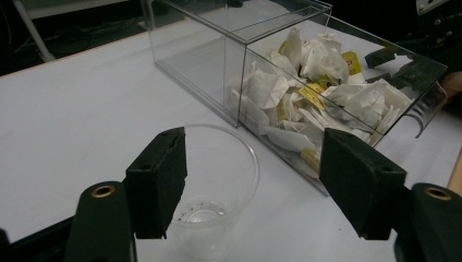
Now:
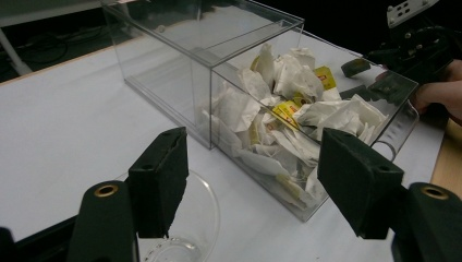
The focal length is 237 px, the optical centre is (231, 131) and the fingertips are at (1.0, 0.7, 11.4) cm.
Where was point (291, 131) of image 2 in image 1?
[317, 110]
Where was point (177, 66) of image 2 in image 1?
[207, 50]
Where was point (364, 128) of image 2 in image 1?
[389, 110]
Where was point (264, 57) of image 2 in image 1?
[291, 41]
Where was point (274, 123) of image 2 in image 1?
[299, 104]
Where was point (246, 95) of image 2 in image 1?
[275, 75]
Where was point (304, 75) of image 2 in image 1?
[331, 58]
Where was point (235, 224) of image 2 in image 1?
[261, 195]
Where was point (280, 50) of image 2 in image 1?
[307, 36]
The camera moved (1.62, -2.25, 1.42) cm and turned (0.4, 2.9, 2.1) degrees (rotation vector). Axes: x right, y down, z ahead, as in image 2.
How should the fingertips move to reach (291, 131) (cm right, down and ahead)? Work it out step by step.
Match in image 1: (317, 110)
Lens distortion: small
Corrected for the turn = (317, 110) rotated by (-0.4, -2.9, -2.1) degrees = (303, 109)
Disparity in y = 109 - 131 = -22 px
Pixels from centre = 109 - 131 = -22 px
Depth = (focal length × move down - pixels from centre × move ahead) / disparity = (237 × (-2.25) - (-22) × 1.42) / (-22) = (-533.25 - (-31.24)) / (-22) = -502.01 / (-22) = 22.8 cm
Right of the camera = (x - centre x) × depth / focal length = (291 - 231) × 22.8 / 237 = 5.8 cm
Down from the camera = (y - centre y) × depth / focal length = (131 - 131) × 22.8 / 237 = 0.0 cm
Offset = (right, down, depth) - fingertips = (5.8, 0.0, 22.8) - (1.0, 0.7, 11.4) = (4.8, -0.7, 11.4) cm
Would closing now pinch that exact spot? no
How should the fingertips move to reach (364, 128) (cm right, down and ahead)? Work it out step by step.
Match in image 1: (389, 110)
Lens distortion: small
Corrected for the turn = (389, 110) rotated by (-0.4, -2.9, -2.1) degrees = (371, 107)
Disparity in y = 107 - 128 = -21 px
Pixels from centre = 107 - 131 = -24 px
Depth = (focal length × move down - pixels from centre × move ahead) / disparity = (237 × (-2.25) - (-24) × 1.42) / (-21) = (-533.25 - (-34.08)) / (-21) = -499.17 / (-21) = 23.8 cm
Right of the camera = (x - centre x) × depth / focal length = (364 - 231) × 23.8 / 237 = 13.4 cm
Down from the camera = (y - centre y) × depth / focal length = (128 - 131) × 23.8 / 237 = -0.3 cm
Offset = (right, down, depth) - fingertips = (13.4, -0.3, 23.8) - (1.0, 0.7, 11.4) = (12.4, -1.0, 12.4) cm
Would closing now pinch that exact spot? no
